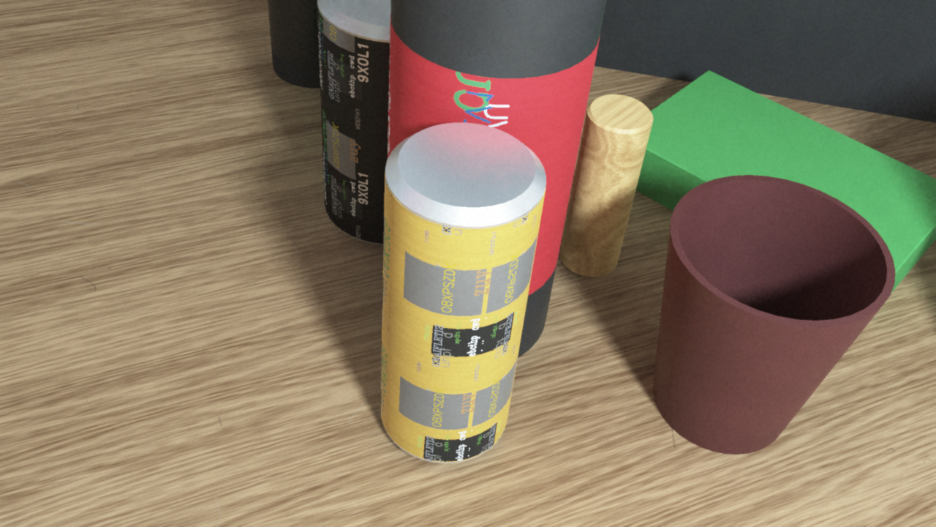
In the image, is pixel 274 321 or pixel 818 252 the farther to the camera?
pixel 274 321

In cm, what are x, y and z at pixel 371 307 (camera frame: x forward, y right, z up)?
(44.9, -4.5, -2.0)

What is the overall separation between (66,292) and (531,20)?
0.852ft

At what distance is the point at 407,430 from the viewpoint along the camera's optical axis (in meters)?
0.38

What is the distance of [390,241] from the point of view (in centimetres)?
32.3

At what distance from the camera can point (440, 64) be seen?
1.069 feet

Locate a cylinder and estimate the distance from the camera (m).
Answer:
(605, 184), 0.433 m

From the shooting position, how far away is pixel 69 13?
61.5 centimetres

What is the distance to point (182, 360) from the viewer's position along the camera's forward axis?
0.42 m

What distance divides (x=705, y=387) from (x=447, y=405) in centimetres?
10.1

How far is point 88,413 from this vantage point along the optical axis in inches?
15.52

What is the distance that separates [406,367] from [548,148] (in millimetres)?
95

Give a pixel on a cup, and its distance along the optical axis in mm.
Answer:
[771, 267], 410 mm

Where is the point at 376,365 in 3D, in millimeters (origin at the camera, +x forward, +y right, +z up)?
(424, -40, -45)

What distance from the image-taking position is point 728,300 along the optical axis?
0.34 meters

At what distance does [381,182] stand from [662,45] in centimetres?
24.0

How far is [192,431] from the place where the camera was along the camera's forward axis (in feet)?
1.28

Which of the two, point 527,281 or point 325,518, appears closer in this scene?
point 527,281

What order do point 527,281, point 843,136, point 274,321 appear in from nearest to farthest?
point 527,281 < point 274,321 < point 843,136
